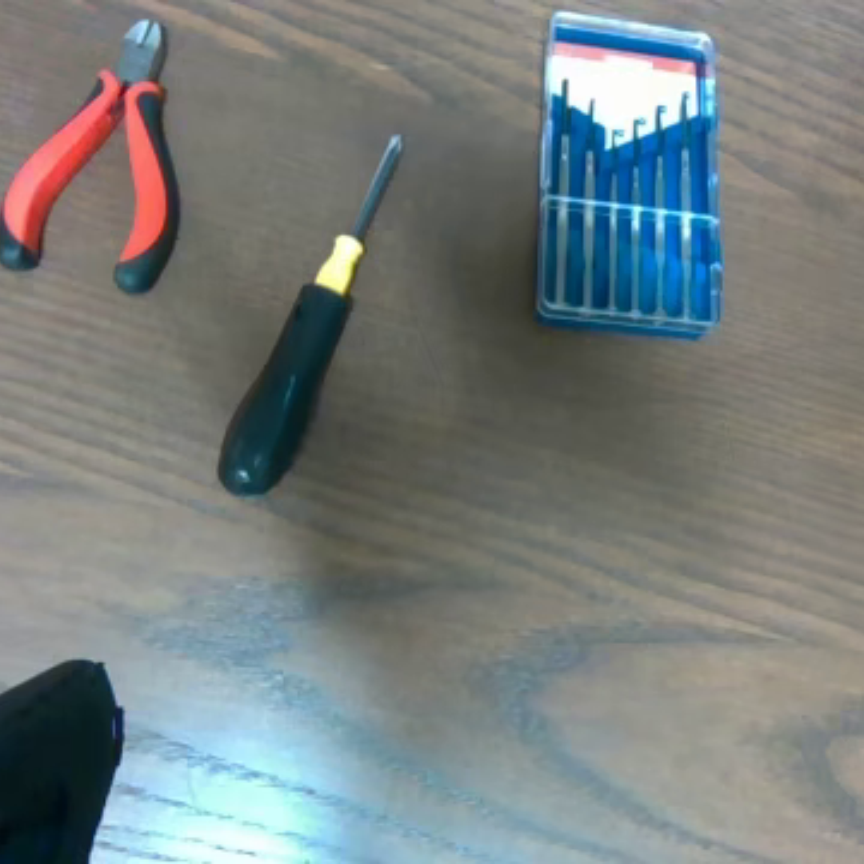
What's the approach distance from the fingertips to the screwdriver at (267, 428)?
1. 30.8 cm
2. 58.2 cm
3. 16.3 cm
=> 3
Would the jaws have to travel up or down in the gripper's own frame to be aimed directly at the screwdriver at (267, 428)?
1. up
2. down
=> 2
